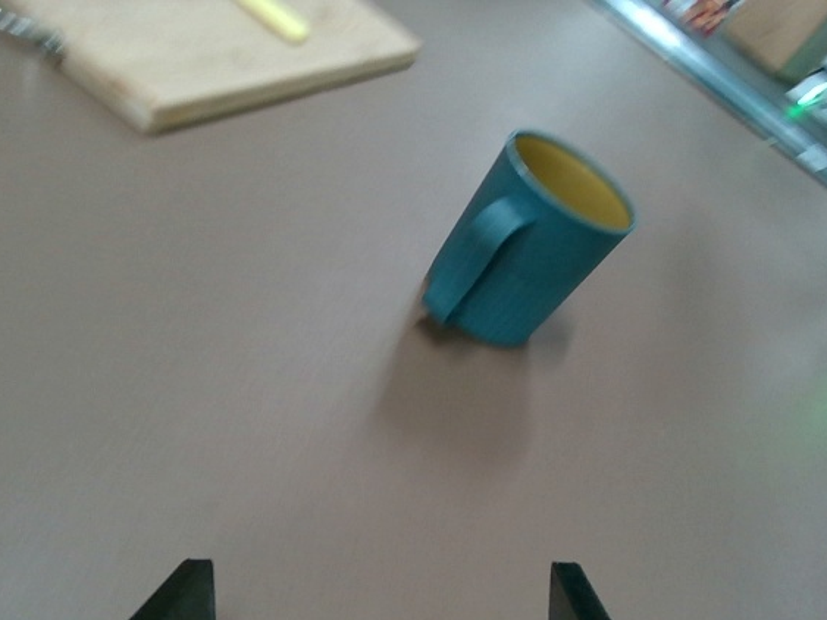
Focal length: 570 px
### From where this photo was taken, how far away is the cup (m)?
0.266

### open gripper how much for the cup (m)?
0.072

### Quick question, how long is the cup (m)?
0.118

